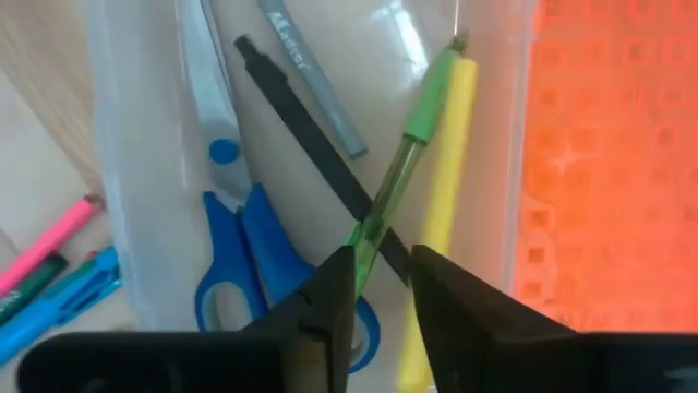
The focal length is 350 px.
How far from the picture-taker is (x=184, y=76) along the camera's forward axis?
5.48 inches

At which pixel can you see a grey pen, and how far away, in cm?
[317,87], 13.8 cm

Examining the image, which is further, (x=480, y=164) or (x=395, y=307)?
(x=395, y=307)

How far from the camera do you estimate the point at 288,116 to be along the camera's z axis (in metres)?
0.137

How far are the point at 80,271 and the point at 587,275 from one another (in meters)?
0.223

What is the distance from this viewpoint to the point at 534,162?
15.0 centimetres

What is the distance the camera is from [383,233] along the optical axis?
5.36 inches

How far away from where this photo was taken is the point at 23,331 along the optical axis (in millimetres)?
152

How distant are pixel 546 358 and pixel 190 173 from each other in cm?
14.1

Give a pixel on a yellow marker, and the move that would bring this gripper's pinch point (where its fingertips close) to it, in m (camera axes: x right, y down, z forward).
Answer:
(442, 197), offset (0.023, -0.019, 0.019)

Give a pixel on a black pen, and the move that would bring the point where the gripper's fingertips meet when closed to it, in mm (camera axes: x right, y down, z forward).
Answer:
(311,147), offset (-26, -38, 29)

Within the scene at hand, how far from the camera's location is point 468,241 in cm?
13.5

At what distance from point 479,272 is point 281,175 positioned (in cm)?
8.6

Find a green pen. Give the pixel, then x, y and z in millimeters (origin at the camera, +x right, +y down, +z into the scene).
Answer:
[409,164], at (22, -13, 131)

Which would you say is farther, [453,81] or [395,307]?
[395,307]

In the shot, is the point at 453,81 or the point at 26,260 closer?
the point at 453,81

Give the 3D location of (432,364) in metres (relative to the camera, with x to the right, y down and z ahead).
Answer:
(0.020, 0.041, 0.087)

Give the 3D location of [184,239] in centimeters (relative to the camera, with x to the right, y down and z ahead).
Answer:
(-7.2, 1.8, 15.4)

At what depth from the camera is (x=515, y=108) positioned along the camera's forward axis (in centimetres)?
11.6

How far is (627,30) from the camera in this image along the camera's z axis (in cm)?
14.0

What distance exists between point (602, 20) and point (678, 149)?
0.213 ft
